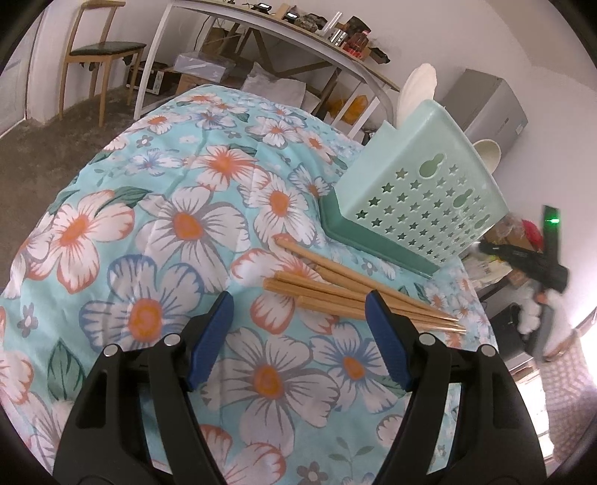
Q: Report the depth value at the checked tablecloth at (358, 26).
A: not in frame
Q: Give me the direct distance from the floral tablecloth at (179, 231) to pixel (430, 329).
A: 8.9in
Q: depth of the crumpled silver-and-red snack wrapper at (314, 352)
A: crumpled silver-and-red snack wrapper not found
Q: How far does pixel (365, 243) lie from the point of view of this shot?
A: 8.1in
Q: What is the depth value of the mint-green perforated utensil holder at (422, 186)?
A: 6.4in
